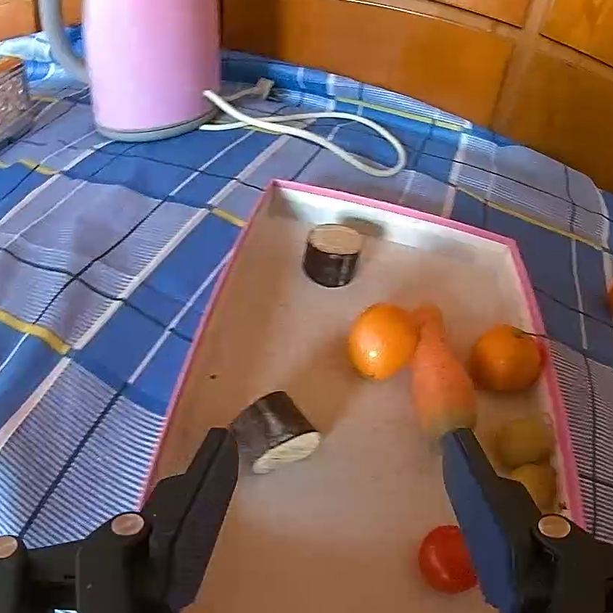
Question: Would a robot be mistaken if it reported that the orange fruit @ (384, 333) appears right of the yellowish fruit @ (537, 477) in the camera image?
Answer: yes

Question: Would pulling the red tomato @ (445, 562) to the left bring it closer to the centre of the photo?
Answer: yes

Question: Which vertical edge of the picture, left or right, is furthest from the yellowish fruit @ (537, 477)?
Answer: left

